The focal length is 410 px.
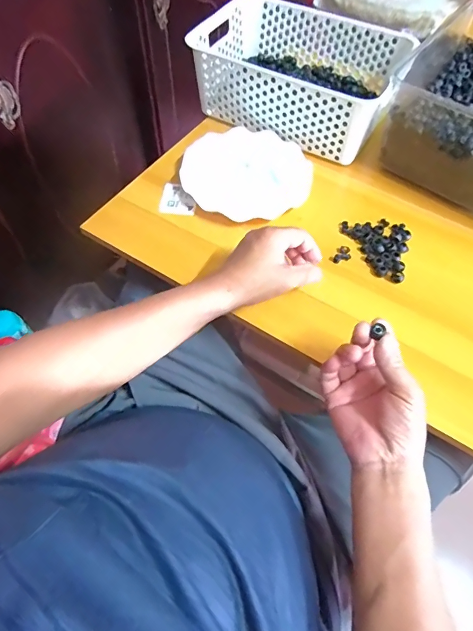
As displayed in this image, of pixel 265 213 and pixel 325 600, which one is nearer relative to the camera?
pixel 325 600

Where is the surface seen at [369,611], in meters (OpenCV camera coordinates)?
(0.101, 0.224, 0.311)

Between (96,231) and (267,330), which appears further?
(96,231)

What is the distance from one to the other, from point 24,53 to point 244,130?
361 mm

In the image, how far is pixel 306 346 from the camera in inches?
18.55

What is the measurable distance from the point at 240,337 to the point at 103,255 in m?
0.425

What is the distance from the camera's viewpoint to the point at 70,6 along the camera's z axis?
0.743m

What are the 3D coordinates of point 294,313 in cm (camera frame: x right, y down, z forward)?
(7.2, -0.3, 50.1)

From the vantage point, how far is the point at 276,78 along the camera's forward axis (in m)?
0.562

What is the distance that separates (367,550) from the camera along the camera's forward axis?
33.1 cm

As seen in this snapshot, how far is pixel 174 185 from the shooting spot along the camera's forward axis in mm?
601

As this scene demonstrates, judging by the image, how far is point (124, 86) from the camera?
2.804ft

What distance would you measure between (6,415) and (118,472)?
4.41 inches

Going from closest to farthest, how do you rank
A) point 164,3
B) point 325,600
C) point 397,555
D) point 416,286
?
point 397,555 < point 325,600 < point 416,286 < point 164,3

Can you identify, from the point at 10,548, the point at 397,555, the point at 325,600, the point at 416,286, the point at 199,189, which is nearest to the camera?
the point at 10,548

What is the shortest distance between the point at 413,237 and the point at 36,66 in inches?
25.29

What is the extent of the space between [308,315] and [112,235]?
0.273 meters

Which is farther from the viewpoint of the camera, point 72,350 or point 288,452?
point 288,452

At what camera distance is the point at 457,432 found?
434 mm

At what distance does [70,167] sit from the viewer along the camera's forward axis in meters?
0.882

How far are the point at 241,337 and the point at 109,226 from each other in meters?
0.445

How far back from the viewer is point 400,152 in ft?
1.870

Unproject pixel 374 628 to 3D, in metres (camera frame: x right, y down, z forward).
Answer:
(0.102, 0.231, 0.304)
